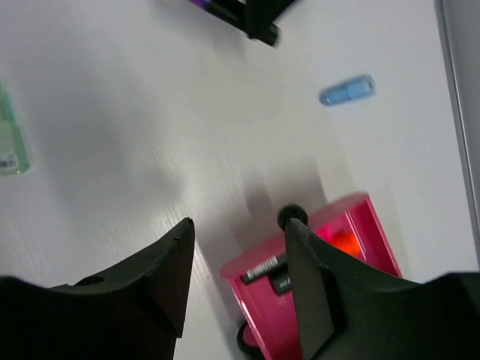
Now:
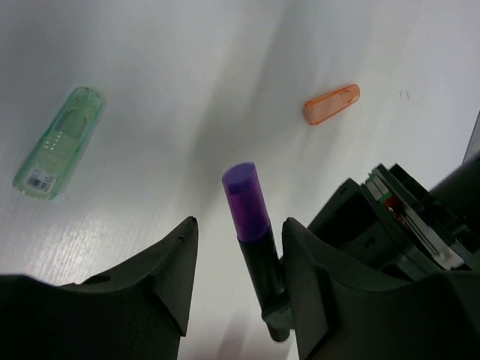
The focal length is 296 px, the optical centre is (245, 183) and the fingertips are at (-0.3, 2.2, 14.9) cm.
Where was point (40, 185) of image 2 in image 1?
[8, 164]
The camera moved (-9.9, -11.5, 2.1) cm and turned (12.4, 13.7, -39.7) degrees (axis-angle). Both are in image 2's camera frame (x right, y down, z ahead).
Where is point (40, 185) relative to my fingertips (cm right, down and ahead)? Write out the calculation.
Match in image 1: (8, 164)
Lens distortion: small
Without the rotation = (8, 164) rotated by (-12.4, -13.7, 39.7) degrees = (-49, 26)
Shift in y = 26 - 185 = -159 px
Pixels from centre = 26 - 183 = -157 px
Depth = (focal length * move down - pixels from centre * move ahead) / shift = (296 * (-11.5) - (-157) * 2.1) / (-159) = (-3404 - (-329.7)) / (-159) = -3074.3 / (-159) = 19.3 cm
Right of the camera: about -13.6 cm
Down from the camera: about 0.1 cm
Offset = (right, down, depth) - fingertips = (-13.6, 0.1, 19.3) - (-0.3, 2.2, 14.9) = (-13.3, -2.1, 4.4) cm
Between the fingers? no
